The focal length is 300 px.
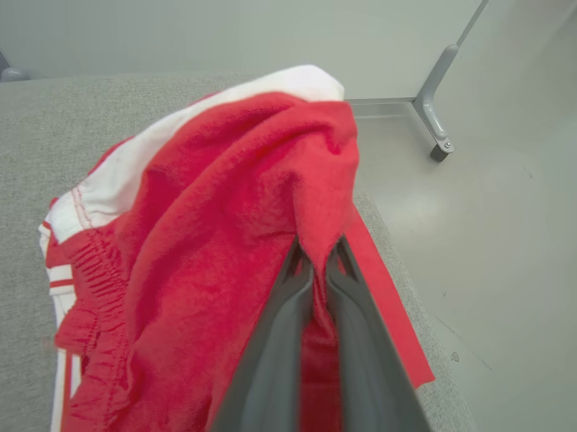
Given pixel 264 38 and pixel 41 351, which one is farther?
pixel 264 38

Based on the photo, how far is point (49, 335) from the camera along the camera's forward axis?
0.568 feet

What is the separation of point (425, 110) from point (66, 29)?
0.853 metres

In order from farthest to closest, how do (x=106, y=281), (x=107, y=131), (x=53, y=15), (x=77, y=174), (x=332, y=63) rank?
(x=332, y=63)
(x=53, y=15)
(x=107, y=131)
(x=77, y=174)
(x=106, y=281)

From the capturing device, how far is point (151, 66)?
598mm

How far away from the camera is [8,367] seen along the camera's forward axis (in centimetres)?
16.3

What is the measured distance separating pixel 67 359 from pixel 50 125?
0.193m

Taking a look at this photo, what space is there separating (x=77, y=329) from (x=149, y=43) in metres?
0.579

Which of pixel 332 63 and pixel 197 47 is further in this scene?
pixel 332 63

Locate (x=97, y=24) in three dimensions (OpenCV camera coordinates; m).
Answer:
(-0.326, -0.327, 0.512)

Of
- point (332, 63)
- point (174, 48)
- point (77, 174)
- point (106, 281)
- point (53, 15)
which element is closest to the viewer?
point (106, 281)

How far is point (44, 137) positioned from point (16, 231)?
0.086 m

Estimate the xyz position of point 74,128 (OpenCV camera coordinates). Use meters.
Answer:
(-0.177, -0.073, 0.253)

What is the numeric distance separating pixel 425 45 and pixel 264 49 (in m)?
0.412

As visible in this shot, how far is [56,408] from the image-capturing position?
153 mm

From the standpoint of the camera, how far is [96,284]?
0.161 metres

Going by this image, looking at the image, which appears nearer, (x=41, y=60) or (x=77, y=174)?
(x=77, y=174)

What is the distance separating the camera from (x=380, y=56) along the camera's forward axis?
716mm

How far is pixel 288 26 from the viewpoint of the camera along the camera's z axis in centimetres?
60.1

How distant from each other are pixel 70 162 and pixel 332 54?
620 mm

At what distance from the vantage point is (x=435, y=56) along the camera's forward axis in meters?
0.754

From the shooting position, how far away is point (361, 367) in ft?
0.189

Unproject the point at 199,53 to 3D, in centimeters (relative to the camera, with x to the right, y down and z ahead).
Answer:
(-17.7, -32.7, 60.3)
